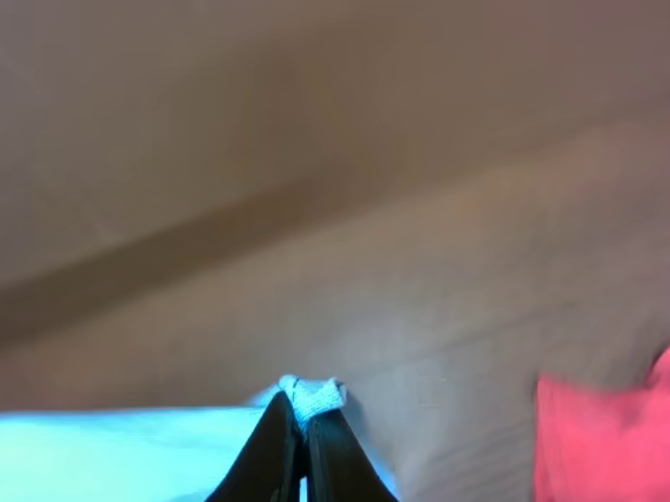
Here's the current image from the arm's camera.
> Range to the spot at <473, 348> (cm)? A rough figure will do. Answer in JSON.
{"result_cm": 44}
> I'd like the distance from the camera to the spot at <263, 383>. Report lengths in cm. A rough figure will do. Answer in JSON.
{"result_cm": 45}
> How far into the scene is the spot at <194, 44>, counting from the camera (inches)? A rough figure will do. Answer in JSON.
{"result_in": 11}
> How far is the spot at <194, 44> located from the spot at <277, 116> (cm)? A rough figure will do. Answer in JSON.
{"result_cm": 9}
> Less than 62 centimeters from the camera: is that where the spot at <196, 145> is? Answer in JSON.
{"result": true}
